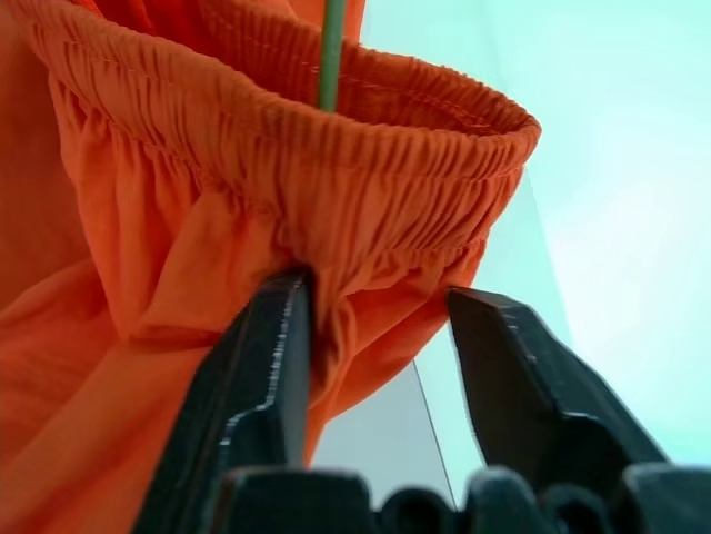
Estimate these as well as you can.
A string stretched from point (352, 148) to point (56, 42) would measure 0.077 m.
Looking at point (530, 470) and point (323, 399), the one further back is point (323, 399).
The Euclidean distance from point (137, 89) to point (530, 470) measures 0.104 m.
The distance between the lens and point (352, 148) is 0.074 m.
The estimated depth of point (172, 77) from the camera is 0.085 m.
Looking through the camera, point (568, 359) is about 0.069 m away.
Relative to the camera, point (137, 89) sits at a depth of 0.092 m.
